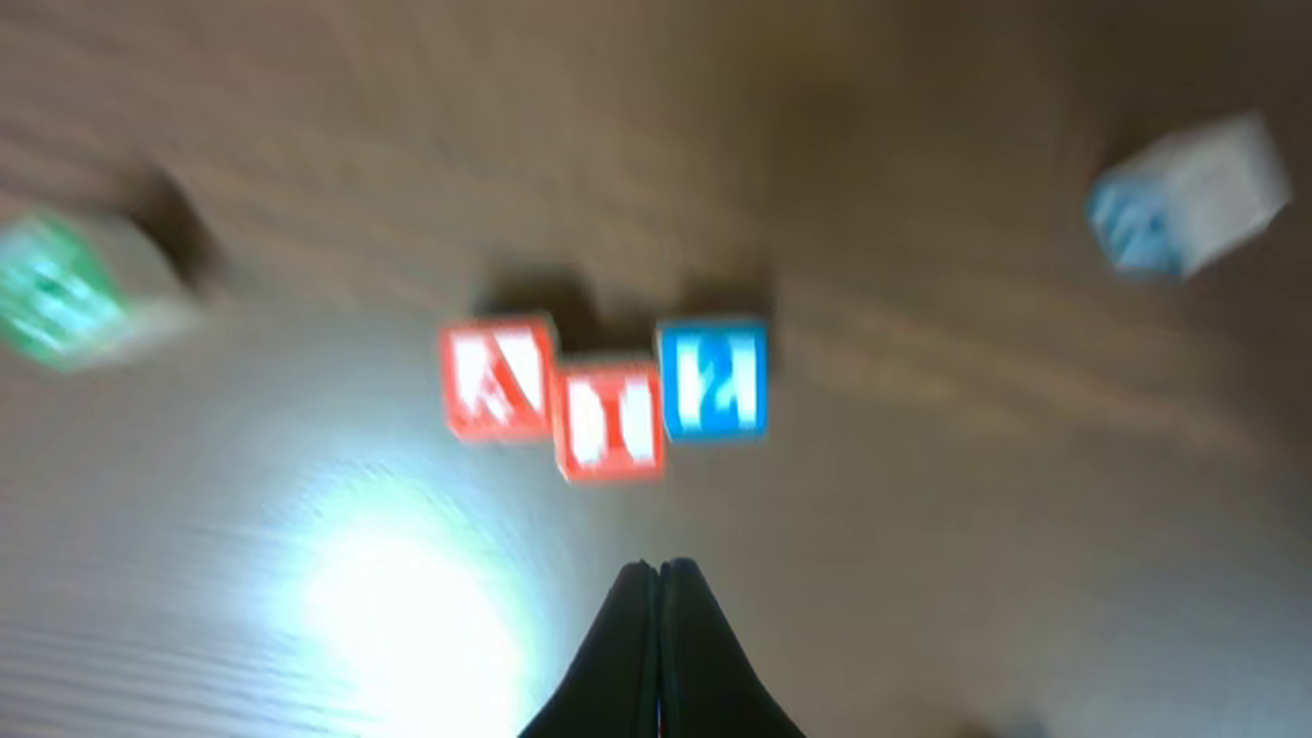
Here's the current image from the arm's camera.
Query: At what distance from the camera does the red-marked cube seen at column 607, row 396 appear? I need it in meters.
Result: 0.187 meters
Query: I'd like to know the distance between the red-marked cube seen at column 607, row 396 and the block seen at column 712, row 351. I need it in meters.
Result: 0.032 meters
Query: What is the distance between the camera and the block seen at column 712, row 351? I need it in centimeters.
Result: 18.6 centimeters
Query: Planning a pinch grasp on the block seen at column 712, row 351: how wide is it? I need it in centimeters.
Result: 3.0 centimeters
